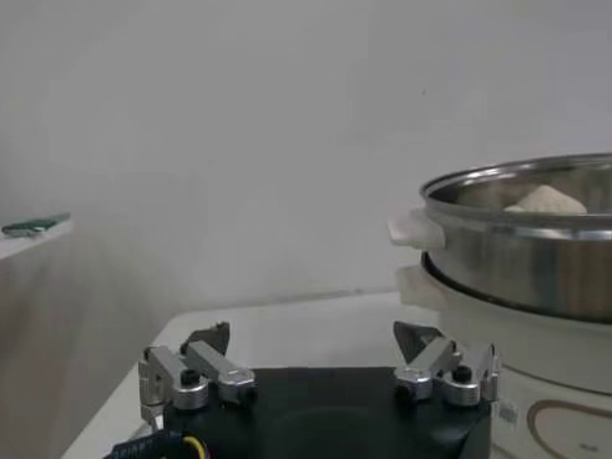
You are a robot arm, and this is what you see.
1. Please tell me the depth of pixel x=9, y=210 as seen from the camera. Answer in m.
0.740 m, roughly.
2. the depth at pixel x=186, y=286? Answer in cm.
Estimated at 75.3 cm.
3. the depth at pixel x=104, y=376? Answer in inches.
Roughly 32.1 in from the viewpoint.
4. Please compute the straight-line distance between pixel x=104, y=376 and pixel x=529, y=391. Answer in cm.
I'd say 78.9 cm.
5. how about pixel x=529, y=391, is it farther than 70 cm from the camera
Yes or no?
No
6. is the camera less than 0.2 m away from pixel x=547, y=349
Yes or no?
No
